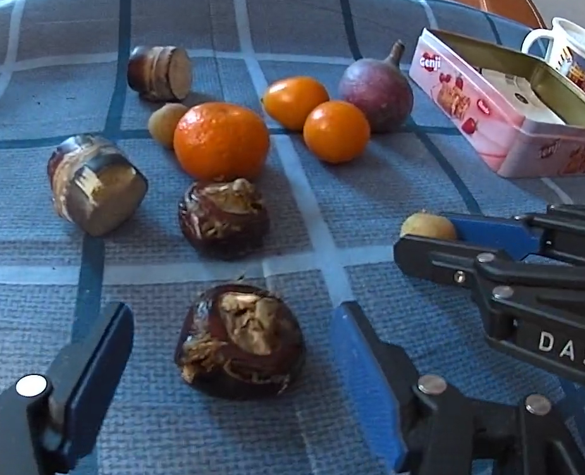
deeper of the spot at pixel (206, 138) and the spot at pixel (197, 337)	the spot at pixel (206, 138)
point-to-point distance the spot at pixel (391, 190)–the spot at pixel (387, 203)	1.3 cm
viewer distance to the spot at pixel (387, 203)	20.7 cm
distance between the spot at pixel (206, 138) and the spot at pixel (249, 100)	10.0 cm
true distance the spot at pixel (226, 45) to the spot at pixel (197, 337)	26.5 cm
